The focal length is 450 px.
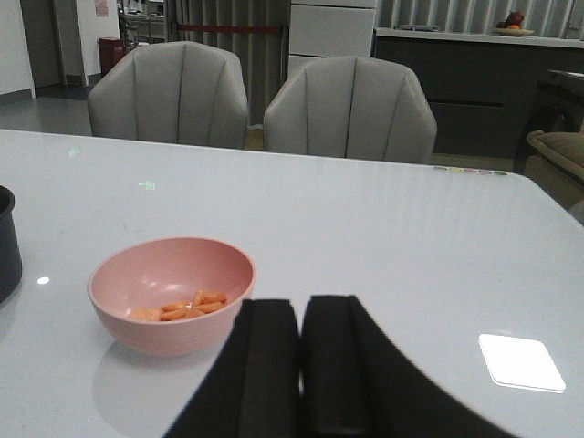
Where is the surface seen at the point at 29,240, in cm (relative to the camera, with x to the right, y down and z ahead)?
(-31.5, 3.7, 53.4)

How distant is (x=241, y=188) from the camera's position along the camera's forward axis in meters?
0.736

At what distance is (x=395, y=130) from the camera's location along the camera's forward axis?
1268mm

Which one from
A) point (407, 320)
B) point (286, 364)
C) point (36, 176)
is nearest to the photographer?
point (286, 364)

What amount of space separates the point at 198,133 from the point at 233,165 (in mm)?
599

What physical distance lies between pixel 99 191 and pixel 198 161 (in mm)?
208

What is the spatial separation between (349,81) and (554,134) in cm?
75.2

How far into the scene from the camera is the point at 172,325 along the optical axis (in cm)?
32.9

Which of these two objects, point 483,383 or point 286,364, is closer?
point 286,364

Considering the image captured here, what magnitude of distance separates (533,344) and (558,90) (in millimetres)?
1789

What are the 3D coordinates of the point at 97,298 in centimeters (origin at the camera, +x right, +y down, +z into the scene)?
(-15.8, 7.1, 35.8)

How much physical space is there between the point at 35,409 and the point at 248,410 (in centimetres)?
32.1

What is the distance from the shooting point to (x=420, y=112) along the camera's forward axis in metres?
1.214

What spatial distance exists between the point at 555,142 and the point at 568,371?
1.309m

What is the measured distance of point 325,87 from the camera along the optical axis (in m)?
1.307

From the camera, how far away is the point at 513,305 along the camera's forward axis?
0.470 meters

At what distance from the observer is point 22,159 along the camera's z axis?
0.806 m

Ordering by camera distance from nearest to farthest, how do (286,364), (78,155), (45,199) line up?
1. (286,364)
2. (45,199)
3. (78,155)

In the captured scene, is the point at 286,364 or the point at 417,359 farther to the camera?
the point at 417,359

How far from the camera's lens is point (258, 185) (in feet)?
2.457

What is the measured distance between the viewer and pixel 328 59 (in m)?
1.328

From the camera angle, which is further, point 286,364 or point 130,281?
point 130,281

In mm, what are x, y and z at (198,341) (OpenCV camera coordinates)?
(-76, 103, 350)
